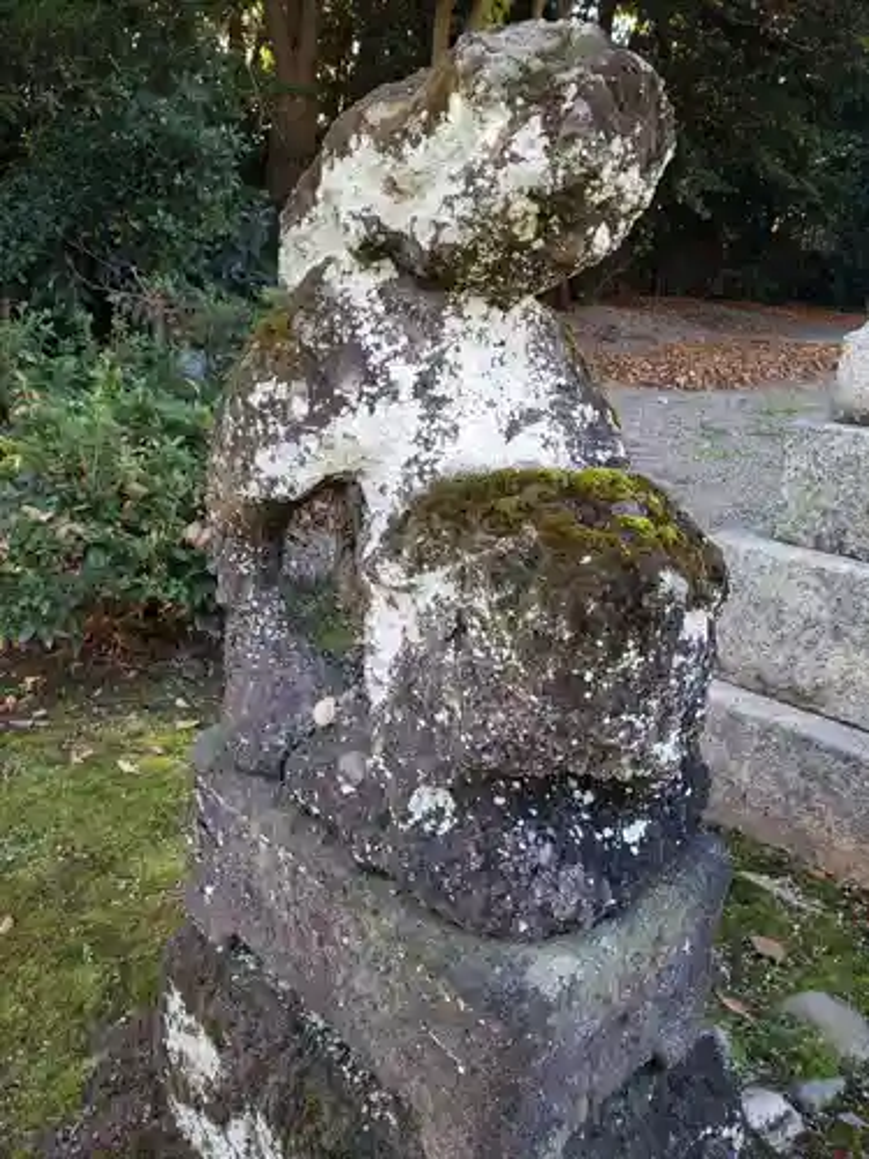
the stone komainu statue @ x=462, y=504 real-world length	70 cm
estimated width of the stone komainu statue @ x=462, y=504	36 cm
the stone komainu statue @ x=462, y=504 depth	140 cm
